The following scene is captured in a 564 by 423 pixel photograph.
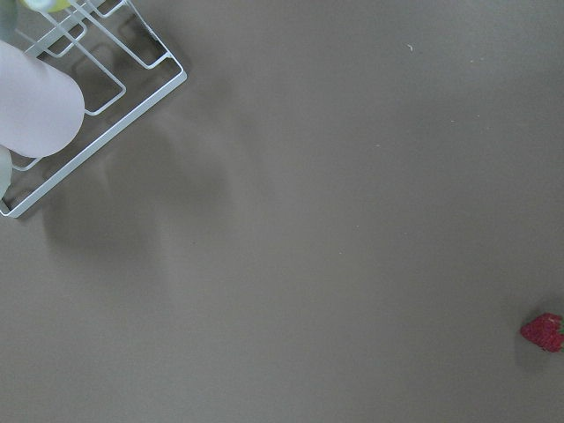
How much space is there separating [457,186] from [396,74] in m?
0.124

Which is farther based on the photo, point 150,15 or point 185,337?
point 150,15

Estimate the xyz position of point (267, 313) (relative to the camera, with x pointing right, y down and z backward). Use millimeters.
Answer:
(-14, 91, -377)

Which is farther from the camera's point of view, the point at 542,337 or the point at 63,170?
the point at 63,170

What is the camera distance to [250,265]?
15.11 inches

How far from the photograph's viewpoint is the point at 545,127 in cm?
38.3

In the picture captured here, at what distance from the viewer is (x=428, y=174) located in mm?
384

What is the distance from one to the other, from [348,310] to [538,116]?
0.837 feet

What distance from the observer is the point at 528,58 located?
1.291 feet

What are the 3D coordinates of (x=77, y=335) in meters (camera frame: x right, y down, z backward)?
(-0.193, 0.115, -0.386)

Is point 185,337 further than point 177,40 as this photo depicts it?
No

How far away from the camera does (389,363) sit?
0.363m

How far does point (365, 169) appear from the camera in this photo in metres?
0.389

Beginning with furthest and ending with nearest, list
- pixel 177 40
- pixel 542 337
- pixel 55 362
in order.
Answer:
pixel 177 40, pixel 55 362, pixel 542 337

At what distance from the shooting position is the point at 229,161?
1.311 feet

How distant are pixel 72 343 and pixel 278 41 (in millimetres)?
354

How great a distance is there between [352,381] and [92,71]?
394 mm

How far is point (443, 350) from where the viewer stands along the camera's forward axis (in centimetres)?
36.2

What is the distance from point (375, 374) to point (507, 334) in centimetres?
12.1

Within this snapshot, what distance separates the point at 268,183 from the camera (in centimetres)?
39.4

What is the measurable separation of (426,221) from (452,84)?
13.7cm

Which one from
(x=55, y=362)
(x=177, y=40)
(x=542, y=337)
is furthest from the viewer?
(x=177, y=40)

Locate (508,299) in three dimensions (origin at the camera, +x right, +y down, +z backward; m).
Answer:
(0.201, 0.076, -0.364)
